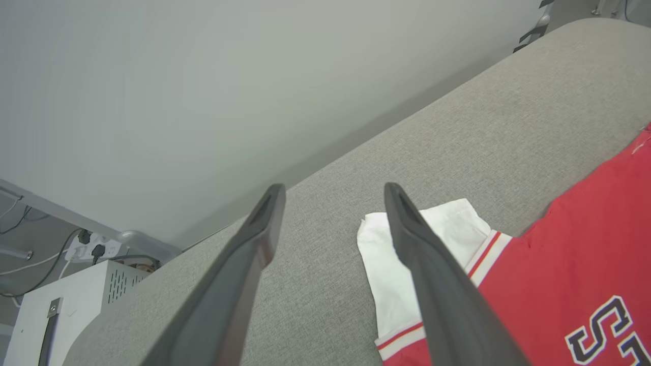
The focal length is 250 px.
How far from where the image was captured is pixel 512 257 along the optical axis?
0.234 m

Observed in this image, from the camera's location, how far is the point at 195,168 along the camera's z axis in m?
0.480

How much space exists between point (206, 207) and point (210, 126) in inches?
8.75

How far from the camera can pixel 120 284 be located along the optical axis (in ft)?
1.979

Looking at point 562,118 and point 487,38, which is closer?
point 562,118

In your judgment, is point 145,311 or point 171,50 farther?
point 171,50

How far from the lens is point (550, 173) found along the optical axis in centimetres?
27.9

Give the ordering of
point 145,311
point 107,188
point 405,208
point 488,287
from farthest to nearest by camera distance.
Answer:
point 107,188
point 145,311
point 488,287
point 405,208

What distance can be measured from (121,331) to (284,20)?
1.545 ft

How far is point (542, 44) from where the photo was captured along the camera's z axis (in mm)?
446

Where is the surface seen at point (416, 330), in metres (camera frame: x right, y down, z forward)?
(0.081, 0.141, 0.218)

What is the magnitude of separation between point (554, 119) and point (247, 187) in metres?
0.567

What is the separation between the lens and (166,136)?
411mm

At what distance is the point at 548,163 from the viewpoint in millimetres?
286

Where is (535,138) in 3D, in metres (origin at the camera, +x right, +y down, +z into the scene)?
(0.269, -0.046, 0.312)

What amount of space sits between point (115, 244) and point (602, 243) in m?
1.153

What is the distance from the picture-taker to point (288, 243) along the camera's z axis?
299 millimetres

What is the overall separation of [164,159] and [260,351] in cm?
36.1

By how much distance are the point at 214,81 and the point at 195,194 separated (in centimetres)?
25.8

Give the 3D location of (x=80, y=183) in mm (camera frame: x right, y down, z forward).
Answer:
(-409, 16, 396)

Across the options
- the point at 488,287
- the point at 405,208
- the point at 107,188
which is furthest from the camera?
the point at 107,188

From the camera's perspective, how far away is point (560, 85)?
1.186ft

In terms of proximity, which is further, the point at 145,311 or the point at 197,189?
the point at 197,189
